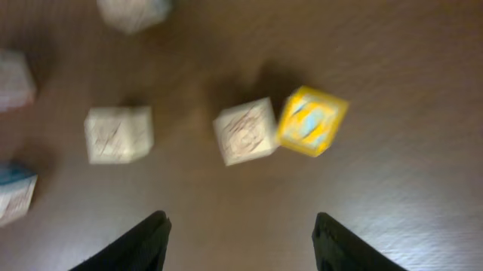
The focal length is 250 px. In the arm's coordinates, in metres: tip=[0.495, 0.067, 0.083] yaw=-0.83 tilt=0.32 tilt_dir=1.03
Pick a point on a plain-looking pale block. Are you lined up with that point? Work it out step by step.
Plain-looking pale block: pixel (119, 138)
Where the gripper would land: (251, 166)
Error right in the image: about -0.085 m
Error up in the image: about 0.025 m
Image right, in the arm's axes = (cos(yaw), sin(yaw)) = (cos(-0.83), sin(-0.83)) = (0.675, -0.738)
Image up, in the arm's axes = (-sin(yaw), cos(yaw)) = (0.738, 0.675)
Move = error right * image right + error up * image up = -0.085 * (0.675, -0.738) + 0.025 * (0.738, 0.675) = (-0.039, 0.080) m
Target = tip + move = (0.495, 0.067) + (-0.039, 0.080) = (0.456, 0.147) m
Length of the move = sqrt((-0.039)^2 + 0.080^2) = 0.089 m
Lined up (within 0.02 m)? 0.089 >= 0.02, so no
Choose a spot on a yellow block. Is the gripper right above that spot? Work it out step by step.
Yellow block: pixel (314, 111)
Where the gripper would land: (251, 166)
Error right in the image: about 0.038 m
Error up in the image: about 0.043 m
Image right, in the arm's axes = (cos(yaw), sin(yaw)) = (cos(-0.83), sin(-0.83)) = (0.675, -0.738)
Image up, in the arm's axes = (-sin(yaw), cos(yaw)) = (0.738, 0.675)
Move = error right * image right + error up * image up = 0.038 * (0.675, -0.738) + 0.043 * (0.738, 0.675) = (0.057, 0.001) m
Target = tip + move = (0.495, 0.067) + (0.057, 0.001) = (0.552, 0.068) m
Length of the move = sqrt(0.057^2 + 0.001^2) = 0.057 m
Lined up (within 0.02 m)? 0.057 >= 0.02, so no
